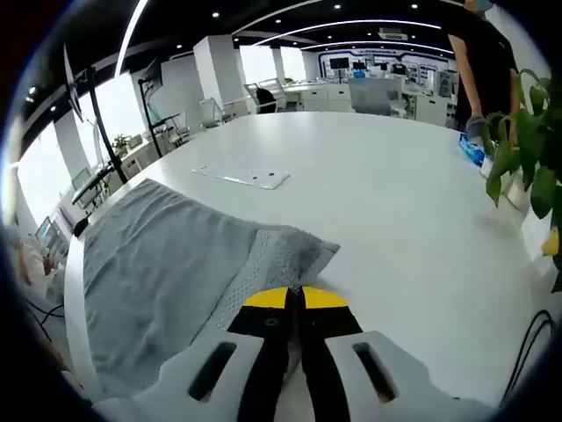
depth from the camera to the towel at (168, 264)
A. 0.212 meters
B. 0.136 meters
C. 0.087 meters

A

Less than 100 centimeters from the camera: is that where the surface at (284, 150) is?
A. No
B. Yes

B

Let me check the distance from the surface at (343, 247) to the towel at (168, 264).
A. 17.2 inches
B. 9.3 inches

B

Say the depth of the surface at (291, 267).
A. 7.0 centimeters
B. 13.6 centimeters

B

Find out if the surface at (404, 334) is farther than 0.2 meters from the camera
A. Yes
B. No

B

